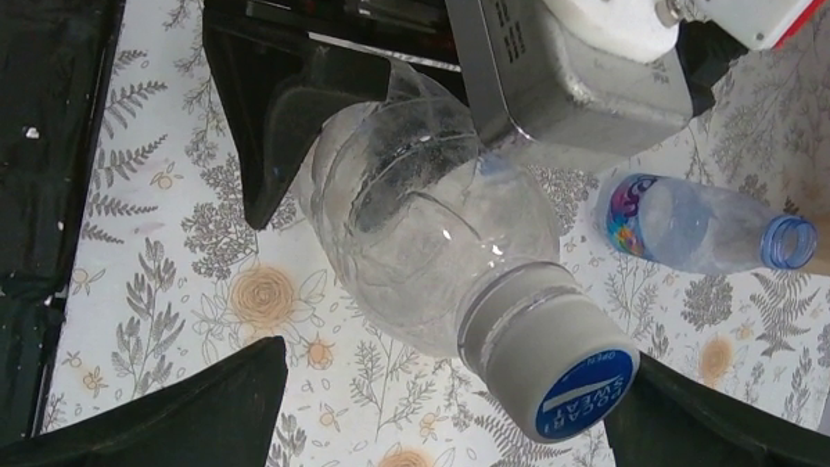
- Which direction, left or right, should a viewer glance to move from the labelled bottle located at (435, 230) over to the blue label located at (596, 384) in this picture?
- Right
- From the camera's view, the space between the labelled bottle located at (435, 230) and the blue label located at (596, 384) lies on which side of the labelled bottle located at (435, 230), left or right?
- Right
